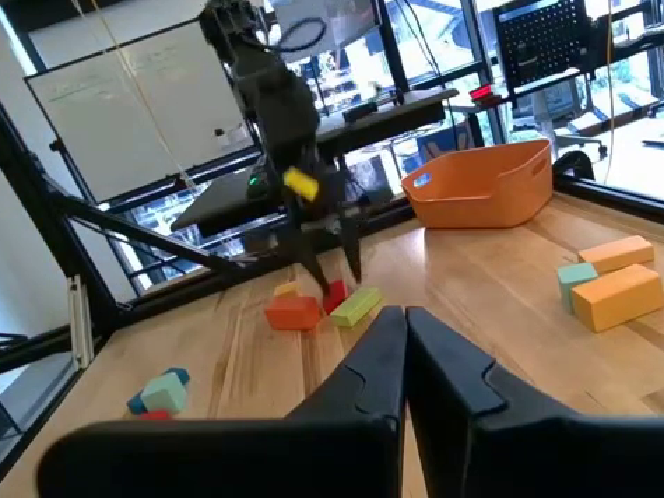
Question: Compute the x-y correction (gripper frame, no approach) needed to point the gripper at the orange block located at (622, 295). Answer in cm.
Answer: right 18.9 centimeters; down 10.3 centimeters

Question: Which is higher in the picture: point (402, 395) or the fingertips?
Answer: the fingertips

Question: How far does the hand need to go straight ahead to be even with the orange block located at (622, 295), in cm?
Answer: 22.2 centimeters

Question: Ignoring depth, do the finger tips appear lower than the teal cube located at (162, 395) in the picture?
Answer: no

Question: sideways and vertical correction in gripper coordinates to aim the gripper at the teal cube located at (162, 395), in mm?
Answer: left 210 millimeters; down 235 millimeters

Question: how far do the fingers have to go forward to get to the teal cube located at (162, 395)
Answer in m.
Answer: 0.268 meters

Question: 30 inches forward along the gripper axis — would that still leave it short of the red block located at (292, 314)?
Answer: no

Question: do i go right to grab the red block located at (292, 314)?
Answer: no

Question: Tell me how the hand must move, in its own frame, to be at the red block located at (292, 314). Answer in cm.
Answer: left 9.5 centimeters; down 19.9 centimeters; forward 36.7 centimeters

